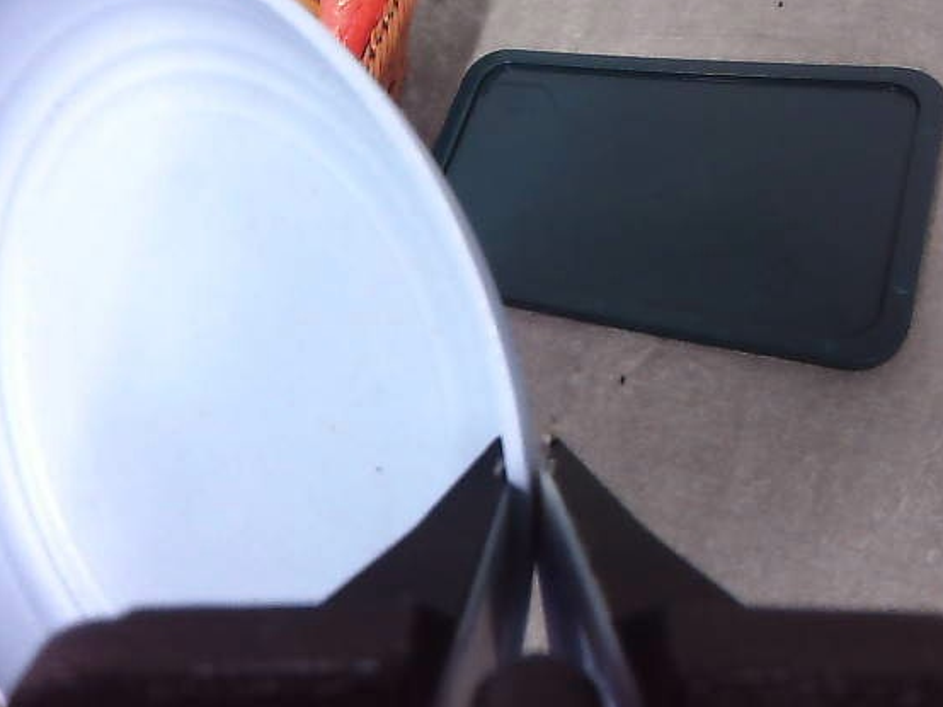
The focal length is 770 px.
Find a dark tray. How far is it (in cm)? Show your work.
Location: (737, 205)
Endpoints: (435, 145), (924, 226)
Span in pixels = √((924 − 435)² + (226 − 145)²) = 496 px
Physical span ≈ 26.9 cm
Distance = focal length × physical span ÷ span in pixels = 770 × 26.9 ÷ 496 = 41.8 cm
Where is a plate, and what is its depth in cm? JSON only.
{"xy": [242, 362], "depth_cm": 19.2}
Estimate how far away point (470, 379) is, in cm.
16.0
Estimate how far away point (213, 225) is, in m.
0.187
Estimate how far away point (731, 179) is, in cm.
39.8
